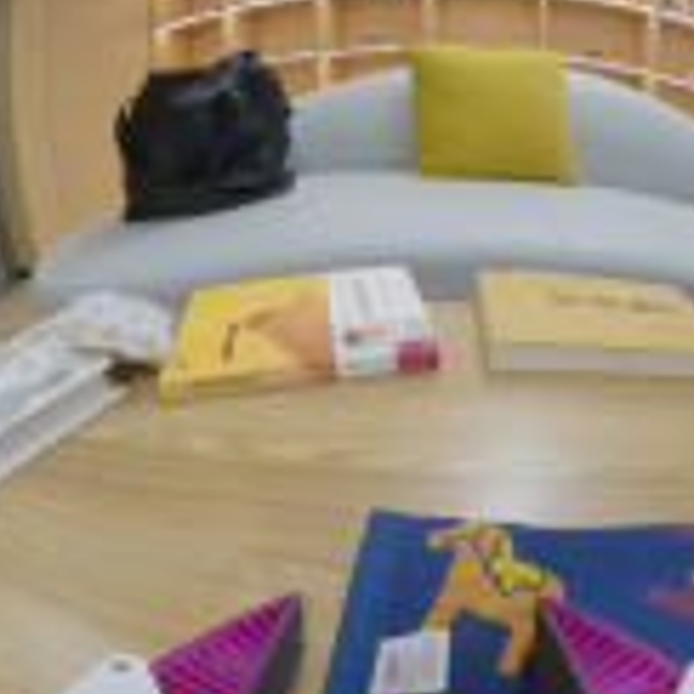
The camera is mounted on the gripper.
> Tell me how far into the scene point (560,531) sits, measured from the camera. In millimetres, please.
Approximately 213 mm.
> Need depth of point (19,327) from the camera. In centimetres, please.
151.9 cm from the camera.
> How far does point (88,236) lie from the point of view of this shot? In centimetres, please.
That's 98.5 cm.
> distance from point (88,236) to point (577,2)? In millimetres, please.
I get 2496 mm.
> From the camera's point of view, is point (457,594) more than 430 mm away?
no
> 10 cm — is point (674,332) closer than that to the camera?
no
